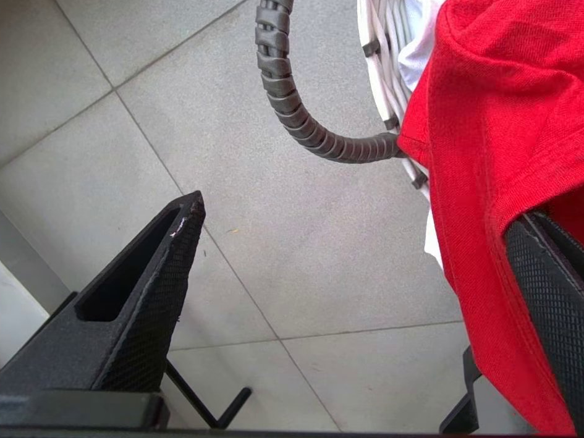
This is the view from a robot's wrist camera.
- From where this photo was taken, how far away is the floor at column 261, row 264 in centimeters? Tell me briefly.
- About 81.8 cm.
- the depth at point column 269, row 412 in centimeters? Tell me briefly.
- About 110.5 cm from the camera.
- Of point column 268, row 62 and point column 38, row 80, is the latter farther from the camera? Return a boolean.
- True
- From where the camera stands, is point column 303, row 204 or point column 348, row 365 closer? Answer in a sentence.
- Pretty sure it's point column 303, row 204.
